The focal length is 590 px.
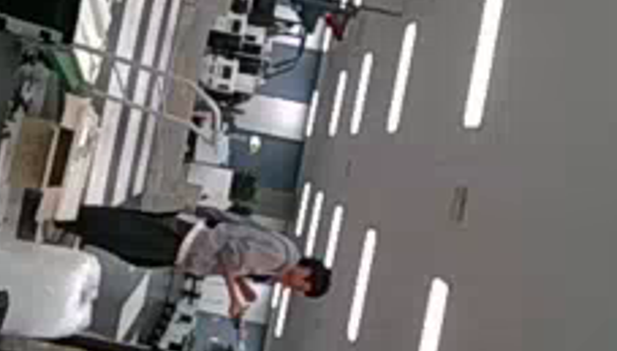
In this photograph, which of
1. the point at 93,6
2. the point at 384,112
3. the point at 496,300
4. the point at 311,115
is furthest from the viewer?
the point at 311,115

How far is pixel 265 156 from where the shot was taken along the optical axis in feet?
36.626

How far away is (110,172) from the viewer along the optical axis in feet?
15.977

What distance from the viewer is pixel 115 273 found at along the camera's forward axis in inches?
244.09

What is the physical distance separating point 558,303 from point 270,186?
832.4 centimetres

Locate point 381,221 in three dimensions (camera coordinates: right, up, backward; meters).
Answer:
(0.788, -0.500, -6.817)

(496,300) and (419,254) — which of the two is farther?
(419,254)

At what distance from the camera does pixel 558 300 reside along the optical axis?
3.127m

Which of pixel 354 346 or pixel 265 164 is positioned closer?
pixel 354 346

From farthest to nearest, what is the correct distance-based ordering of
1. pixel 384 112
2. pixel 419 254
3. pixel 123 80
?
pixel 384 112
pixel 419 254
pixel 123 80

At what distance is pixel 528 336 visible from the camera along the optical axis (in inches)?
132.05

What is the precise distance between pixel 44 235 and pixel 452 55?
3883 mm

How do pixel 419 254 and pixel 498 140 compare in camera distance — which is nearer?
pixel 498 140

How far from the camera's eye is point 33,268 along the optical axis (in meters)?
2.392

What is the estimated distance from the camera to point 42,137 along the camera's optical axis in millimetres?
2652

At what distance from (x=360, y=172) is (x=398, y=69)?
5.613 feet

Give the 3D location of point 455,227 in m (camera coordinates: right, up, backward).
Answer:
(1.078, -0.375, -4.663)

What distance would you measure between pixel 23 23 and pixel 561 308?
10.258ft

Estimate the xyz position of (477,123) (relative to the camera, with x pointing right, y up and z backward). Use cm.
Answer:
(122.8, 39.4, -454.9)

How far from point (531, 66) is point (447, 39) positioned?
1941 millimetres

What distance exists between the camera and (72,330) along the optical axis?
2480mm

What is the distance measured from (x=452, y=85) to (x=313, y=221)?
6066 millimetres

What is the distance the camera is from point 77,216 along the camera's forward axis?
3264mm
